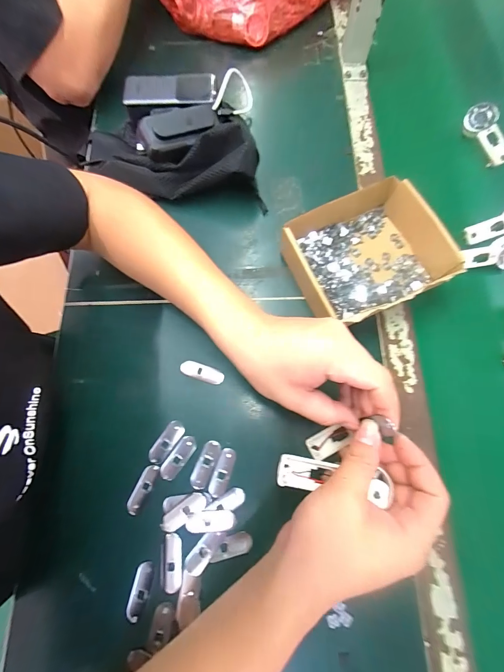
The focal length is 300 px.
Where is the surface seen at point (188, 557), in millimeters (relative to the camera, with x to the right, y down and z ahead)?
(-64, 223, 298)

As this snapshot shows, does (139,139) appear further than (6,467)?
Yes

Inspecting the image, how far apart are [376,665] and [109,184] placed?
54.5 centimetres

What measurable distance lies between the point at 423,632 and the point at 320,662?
0.103m

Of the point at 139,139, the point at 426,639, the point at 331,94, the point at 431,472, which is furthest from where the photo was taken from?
the point at 331,94

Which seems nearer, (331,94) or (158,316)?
(158,316)

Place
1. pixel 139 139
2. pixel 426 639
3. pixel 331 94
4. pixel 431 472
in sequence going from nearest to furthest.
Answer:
pixel 431 472, pixel 426 639, pixel 139 139, pixel 331 94

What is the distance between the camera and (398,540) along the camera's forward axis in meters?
0.205

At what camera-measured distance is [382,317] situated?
14.66 inches

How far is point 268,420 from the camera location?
34.4cm

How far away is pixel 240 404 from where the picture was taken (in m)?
0.351

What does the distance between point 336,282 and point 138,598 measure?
0.401 m

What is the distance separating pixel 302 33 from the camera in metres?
0.508

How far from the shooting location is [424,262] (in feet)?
1.286

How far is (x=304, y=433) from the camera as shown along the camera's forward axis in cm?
33.3

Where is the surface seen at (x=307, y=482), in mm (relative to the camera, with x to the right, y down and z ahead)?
(47, 124, 252)

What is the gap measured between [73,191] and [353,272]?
326 millimetres

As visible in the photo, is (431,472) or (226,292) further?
(226,292)

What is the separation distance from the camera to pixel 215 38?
49.8 centimetres

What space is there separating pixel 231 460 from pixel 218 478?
2.2 centimetres

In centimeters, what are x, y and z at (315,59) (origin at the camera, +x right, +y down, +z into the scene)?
(10.6, -46.2, 49.6)

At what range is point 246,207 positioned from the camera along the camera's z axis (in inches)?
16.54

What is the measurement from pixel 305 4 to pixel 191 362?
61.8cm
